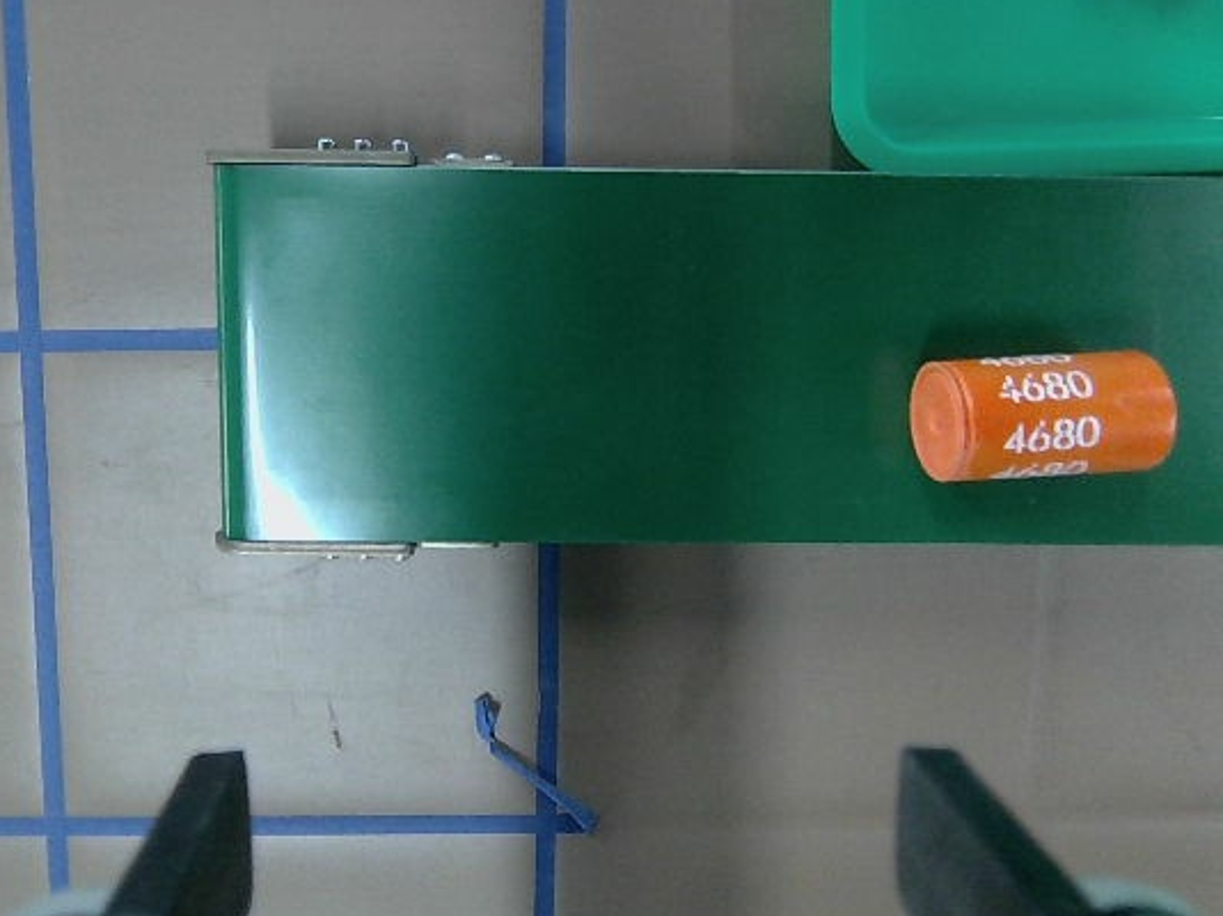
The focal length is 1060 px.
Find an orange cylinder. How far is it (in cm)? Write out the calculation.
Position in the image: (1047, 415)
Edges: (1039, 356), (1046, 475)
Size in the image = sqrt((1046 - 1039)**2 + (475 - 356)**2) = 119 px
Actual size ~ 4.4 cm
Depth = focal length * actual size / size in the image = 1060 * 4.4 / 119 = 39.2 cm
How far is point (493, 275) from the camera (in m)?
0.415
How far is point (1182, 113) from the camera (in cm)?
48.2
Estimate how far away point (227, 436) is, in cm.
42.4
